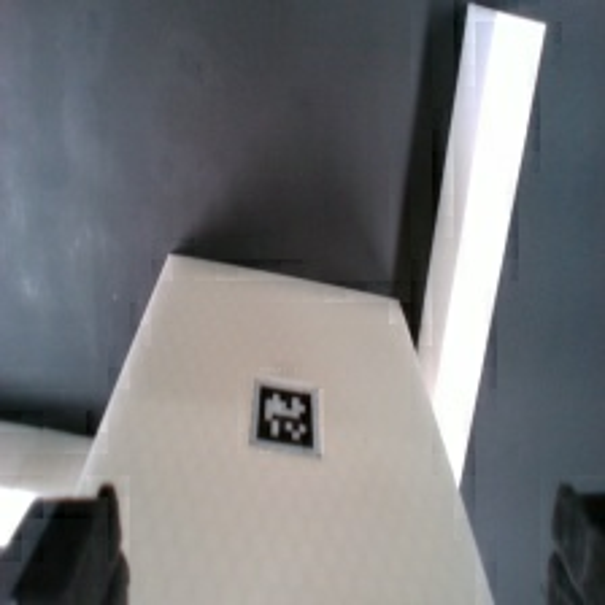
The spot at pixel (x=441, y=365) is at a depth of 20.4 centimeters.
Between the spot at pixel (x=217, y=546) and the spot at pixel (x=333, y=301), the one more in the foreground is the spot at pixel (x=217, y=546).
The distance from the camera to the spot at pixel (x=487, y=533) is 26.6 centimeters.
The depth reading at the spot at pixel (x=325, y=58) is 19.8 centimeters.
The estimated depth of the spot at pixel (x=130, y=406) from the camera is 14.0 centimeters.
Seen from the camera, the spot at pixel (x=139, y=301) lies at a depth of 22.2 centimeters.
